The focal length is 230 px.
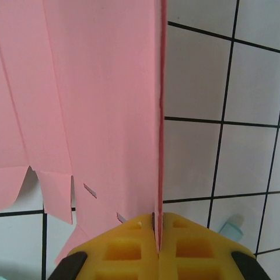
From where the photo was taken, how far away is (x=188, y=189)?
0.28 meters

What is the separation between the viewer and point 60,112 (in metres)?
0.19

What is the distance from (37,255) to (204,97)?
24.8cm

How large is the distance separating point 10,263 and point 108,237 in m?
0.21

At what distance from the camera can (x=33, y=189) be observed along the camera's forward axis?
0.22 meters

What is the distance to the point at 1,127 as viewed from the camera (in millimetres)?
198

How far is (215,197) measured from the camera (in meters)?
0.30

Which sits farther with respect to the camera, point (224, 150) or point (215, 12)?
point (224, 150)

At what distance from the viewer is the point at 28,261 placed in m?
0.23

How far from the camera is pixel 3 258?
0.22 meters

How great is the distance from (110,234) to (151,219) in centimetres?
1.7

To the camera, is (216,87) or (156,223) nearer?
(156,223)

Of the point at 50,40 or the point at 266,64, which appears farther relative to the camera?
the point at 266,64

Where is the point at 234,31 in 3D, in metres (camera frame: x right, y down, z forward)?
(0.112, -0.130, 0.269)

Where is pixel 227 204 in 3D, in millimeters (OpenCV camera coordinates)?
(120, 89, 308)

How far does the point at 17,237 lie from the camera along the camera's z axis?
0.23 metres

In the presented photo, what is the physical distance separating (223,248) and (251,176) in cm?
28.7
